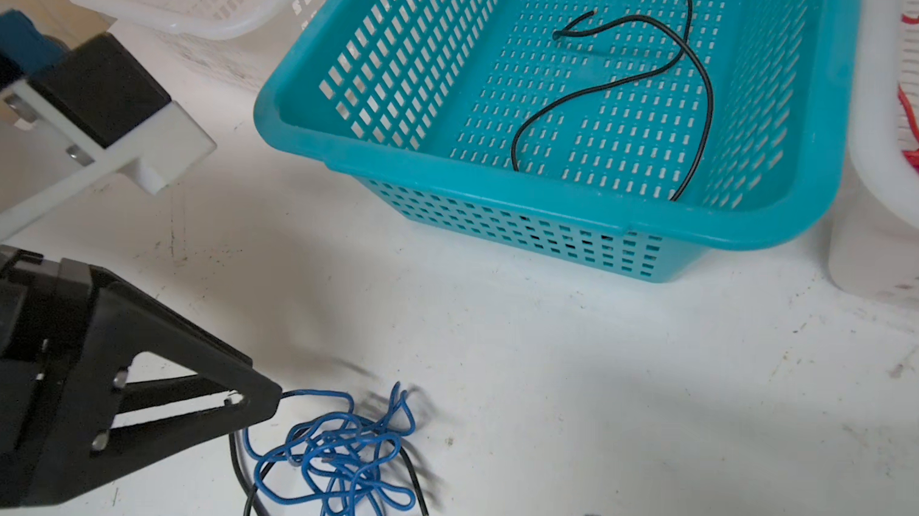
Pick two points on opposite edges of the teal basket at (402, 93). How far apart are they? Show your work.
Real size ≈ 26.0 cm
Edge pixels: (255, 118), (846, 118)
Size in pixels = 846 - 255 = 591 px
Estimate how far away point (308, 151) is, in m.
0.196
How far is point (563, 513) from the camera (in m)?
0.208
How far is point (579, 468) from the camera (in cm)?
21.5
